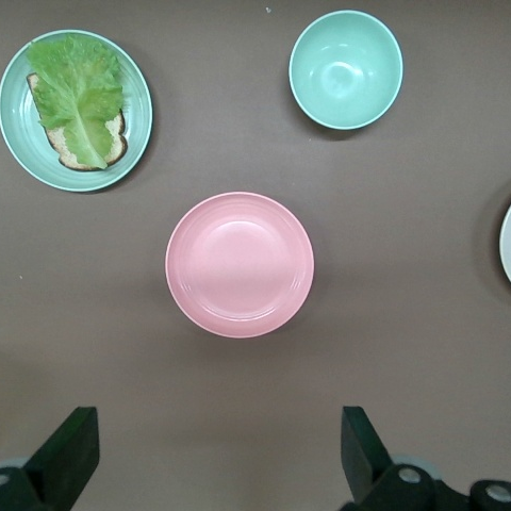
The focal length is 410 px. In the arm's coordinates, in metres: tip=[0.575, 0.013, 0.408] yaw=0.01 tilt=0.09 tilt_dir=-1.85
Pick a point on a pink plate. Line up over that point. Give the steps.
Pink plate: pixel (240, 265)
Where the gripper would land: (247, 251)
Gap right in the image ≈ -0.010 m
Gap up in the image ≈ -0.019 m
Image right, in the arm's axes = (cos(yaw), sin(yaw)) = (cos(0.01), sin(0.01)) = (1.000, 0.010)
Image up, in the arm's axes = (-sin(yaw), cos(yaw)) = (-0.010, 1.000)
Move = gap right × image right + gap up × image up = -0.010 × (1.000, 0.010) + (-0.019) × (-0.010, 1.000) = (-0.010, -0.019) m
Goal = tip + move = (0.575, 0.013) + (-0.010, -0.019) = (0.565, -0.006) m
Distance to move = √((-0.010)² + (-0.019)²) = 0.021 m
Lined up already (within 0.02 m)? 0.021 ≥ 0.02, so no
